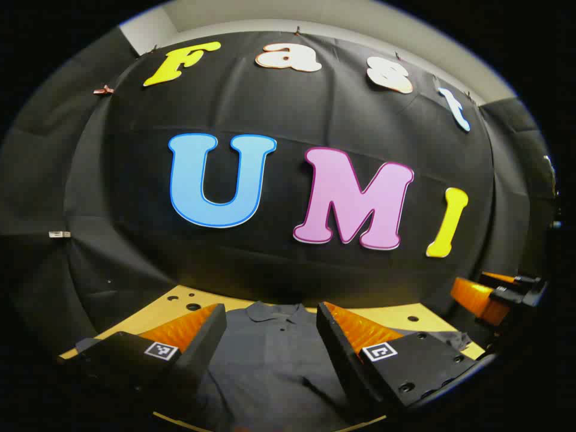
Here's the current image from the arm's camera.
- Distance from the surface at (x=252, y=272) to the surface at (x=368, y=236), in centimetres? No need to be exact.
- Around 39 centimeters.
- How far apart are the surface at (x=376, y=248) and the surface at (x=437, y=199) in real space, point to point, in centimetres? No need to be exact.
- It comes to 31 centimeters.
- At what distance from the camera does the surface at (x=179, y=313) appear, in centimetres? No need to be exact.
- The depth is 48 centimeters.
- Camera distance of the surface at (x=437, y=199), in centimetres? No need to be exact.
- Roughly 52 centimeters from the viewpoint.
- Could you estimate how far the surface at (x=282, y=104) is from the camera, in centimetres? No need to be exact.
- The surface at (x=282, y=104) sits about 50 centimeters away.
- Give me the depth of the surface at (x=376, y=248). I need it in centimetres. No need to be exact.
- The surface at (x=376, y=248) sits about 55 centimeters away.
- Could you estimate how far the surface at (x=129, y=152) is from the camera, in centimetres? No need to be exact.
- Its depth is about 49 centimeters.
- I'd like the distance from the camera to the surface at (x=252, y=272). I need it in centimetres. No need to be exact.
- Around 60 centimeters.
